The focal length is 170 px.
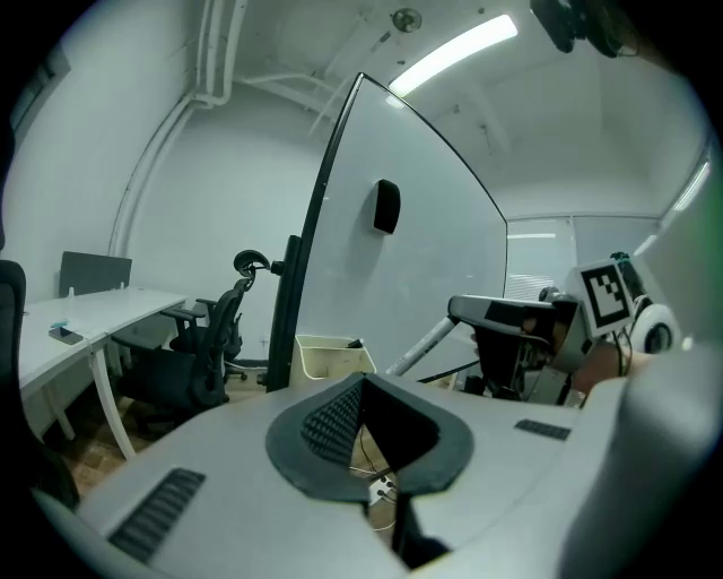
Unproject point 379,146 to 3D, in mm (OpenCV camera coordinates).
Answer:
(45, -350, 344)

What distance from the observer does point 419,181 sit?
1.381 feet

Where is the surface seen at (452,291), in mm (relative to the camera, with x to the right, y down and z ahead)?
(309, 5, 534)

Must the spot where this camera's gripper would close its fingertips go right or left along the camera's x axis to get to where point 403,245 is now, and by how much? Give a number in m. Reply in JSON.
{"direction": "right", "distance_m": 0.097}

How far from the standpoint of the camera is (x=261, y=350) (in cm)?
173.8

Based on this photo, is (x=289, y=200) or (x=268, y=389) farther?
(x=289, y=200)

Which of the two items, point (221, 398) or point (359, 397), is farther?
point (221, 398)

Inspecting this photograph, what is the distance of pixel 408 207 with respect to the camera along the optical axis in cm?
40.2

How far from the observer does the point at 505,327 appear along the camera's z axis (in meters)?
0.129

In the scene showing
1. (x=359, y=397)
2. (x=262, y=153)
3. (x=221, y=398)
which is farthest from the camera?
(x=262, y=153)

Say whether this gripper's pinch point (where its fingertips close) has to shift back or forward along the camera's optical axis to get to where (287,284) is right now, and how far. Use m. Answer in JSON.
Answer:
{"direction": "forward", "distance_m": 0.156}

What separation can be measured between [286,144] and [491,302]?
2.552 m

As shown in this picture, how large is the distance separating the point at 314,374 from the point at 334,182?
0.351 m

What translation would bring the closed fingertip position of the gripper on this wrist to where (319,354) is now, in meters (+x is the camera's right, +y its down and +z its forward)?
(-0.074, 0.049, 0.146)

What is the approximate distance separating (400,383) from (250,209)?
6.874 ft

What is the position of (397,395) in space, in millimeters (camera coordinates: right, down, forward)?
(18, 53, 77)

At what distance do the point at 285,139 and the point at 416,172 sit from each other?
7.287 feet

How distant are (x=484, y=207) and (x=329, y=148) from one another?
2.561 ft

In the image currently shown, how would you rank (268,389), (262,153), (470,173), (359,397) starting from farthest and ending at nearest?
1. (262,153)
2. (470,173)
3. (268,389)
4. (359,397)

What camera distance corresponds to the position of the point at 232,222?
1.464m

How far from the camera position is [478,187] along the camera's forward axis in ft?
2.116

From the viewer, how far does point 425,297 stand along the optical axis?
1.501 ft

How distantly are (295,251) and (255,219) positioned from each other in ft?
5.913

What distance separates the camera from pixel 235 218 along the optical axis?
58.12 inches

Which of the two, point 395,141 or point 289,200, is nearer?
point 395,141

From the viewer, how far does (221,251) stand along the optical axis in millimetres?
1446

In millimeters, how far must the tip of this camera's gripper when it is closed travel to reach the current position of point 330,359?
178
